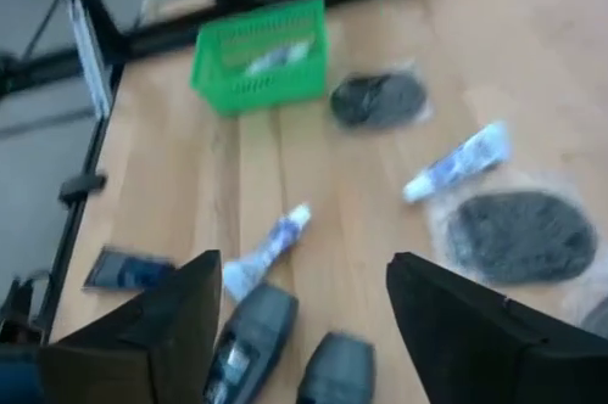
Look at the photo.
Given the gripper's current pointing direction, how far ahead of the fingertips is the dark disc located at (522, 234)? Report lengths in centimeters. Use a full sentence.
The forward offset of the dark disc located at (522, 234) from the gripper's fingertips along the tool axis is 17.1 centimetres.
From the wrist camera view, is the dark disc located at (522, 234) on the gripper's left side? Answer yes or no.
No.
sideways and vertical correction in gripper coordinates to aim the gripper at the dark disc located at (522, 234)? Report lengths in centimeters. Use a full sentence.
The in-plane displacement from the gripper axis to the dark disc located at (522, 234) amounts to 18.3 centimetres to the right and 7.3 centimetres down.
